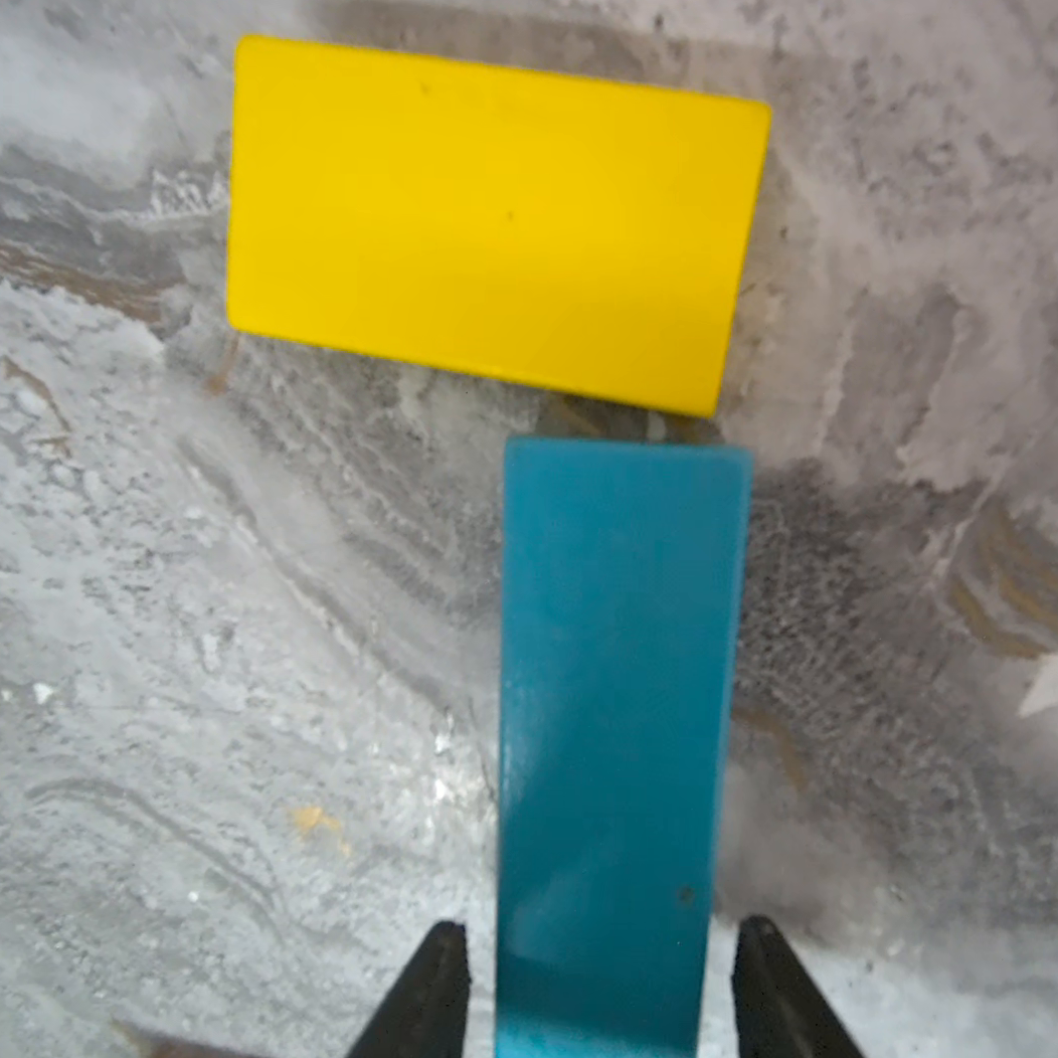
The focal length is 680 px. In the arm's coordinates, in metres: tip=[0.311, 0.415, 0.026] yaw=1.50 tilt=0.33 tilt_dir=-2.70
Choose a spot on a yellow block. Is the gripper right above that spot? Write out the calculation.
Yellow block: pixel (495, 222)
Going straight down, the gripper lands at: (612, 961)
Error right in the image ~ -0.012 m
Error up in the image ~ 0.089 m
Image right, in the arm's axes = (cos(yaw), sin(yaw)) = (cos(1.50), sin(1.50)) = (0.071, 0.997)
Image up, in the arm's axes = (-sin(yaw), cos(yaw)) = (-0.997, 0.071)
Move = error right * image right + error up * image up = -0.012 * (0.071, 0.997) + 0.089 * (-0.997, 0.071) = (-0.090, -0.006) m
Target = tip + move = (0.311, 0.415) + (-0.090, -0.006) = (0.221, 0.409) m
Length of the move = sqrt((-0.090)**2 + (-0.006)**2) = 0.090 m
Lined up (within 0.02 m)? 0.090 >= 0.02, so no
